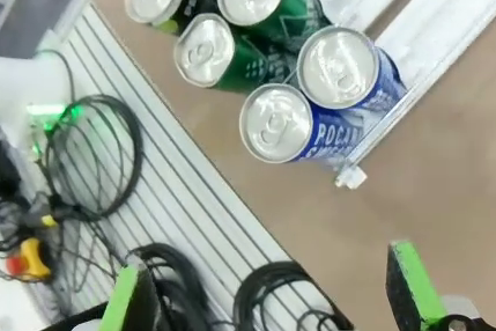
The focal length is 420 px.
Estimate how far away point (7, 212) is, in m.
0.795
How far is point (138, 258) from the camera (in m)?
0.643
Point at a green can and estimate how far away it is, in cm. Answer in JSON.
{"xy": [263, 0], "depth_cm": 26.7}
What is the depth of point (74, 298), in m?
0.744
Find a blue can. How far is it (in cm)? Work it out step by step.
Location: (283, 127)
Opposite edges: (281, 162), (311, 104)
Apparent span = √((311 - 281)² + (162 - 104)²) = 65 px
True span ≈ 4.1 cm
Distance from the camera = focal length × true span / apparent span = 420 × 4.1 / 65 = 26.5 cm
